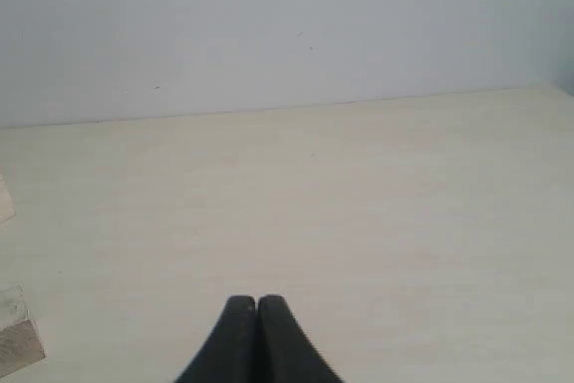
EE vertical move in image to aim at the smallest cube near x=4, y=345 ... down
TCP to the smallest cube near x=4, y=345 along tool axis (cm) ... 17.0
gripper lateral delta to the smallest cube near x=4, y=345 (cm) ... 16.0 to the left
